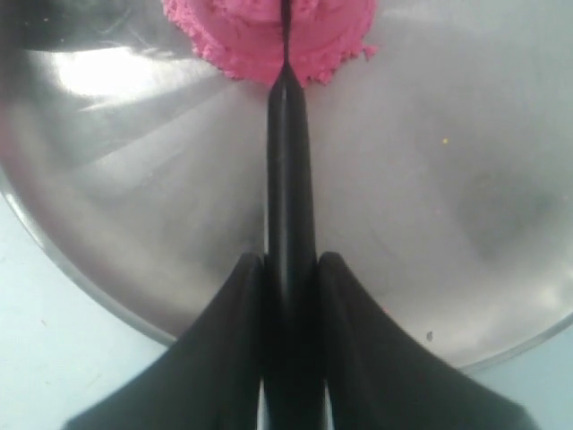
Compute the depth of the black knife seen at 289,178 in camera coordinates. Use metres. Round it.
0.12 m.
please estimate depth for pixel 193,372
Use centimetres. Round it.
7 cm.
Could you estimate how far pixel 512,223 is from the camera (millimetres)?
163 mm.
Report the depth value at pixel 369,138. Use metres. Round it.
0.16 m.
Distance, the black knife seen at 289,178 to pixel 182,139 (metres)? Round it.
0.05 m.
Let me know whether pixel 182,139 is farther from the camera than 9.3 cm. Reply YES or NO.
YES.
